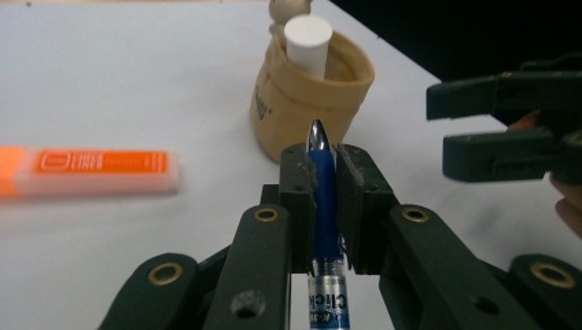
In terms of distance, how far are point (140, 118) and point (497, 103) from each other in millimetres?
242

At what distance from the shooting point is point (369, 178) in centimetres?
8.0

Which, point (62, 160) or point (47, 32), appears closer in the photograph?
point (62, 160)

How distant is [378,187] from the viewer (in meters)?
0.075

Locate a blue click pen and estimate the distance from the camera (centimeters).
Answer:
(323, 206), 8.8 centimeters

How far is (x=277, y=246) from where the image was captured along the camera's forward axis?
0.200 ft

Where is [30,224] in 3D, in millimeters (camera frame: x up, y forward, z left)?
(-31, 153, 135)

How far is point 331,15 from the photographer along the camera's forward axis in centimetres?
45.6

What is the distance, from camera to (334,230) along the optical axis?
0.280 ft

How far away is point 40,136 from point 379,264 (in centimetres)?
21.8

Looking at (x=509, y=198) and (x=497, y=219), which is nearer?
(x=497, y=219)

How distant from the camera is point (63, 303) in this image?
5.29 inches

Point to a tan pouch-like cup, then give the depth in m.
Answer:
(309,103), 0.180 m

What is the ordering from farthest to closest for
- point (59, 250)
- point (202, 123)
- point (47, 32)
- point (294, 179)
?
point (47, 32) > point (202, 123) > point (59, 250) > point (294, 179)

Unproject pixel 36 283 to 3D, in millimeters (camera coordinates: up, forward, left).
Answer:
(-55, 137, 118)

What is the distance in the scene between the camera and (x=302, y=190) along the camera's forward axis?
7.5 centimetres

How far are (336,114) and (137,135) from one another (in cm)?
13.9

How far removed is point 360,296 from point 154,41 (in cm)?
28.8

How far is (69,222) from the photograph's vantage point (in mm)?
159

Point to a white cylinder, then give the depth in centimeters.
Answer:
(309,43), 15.9 centimeters
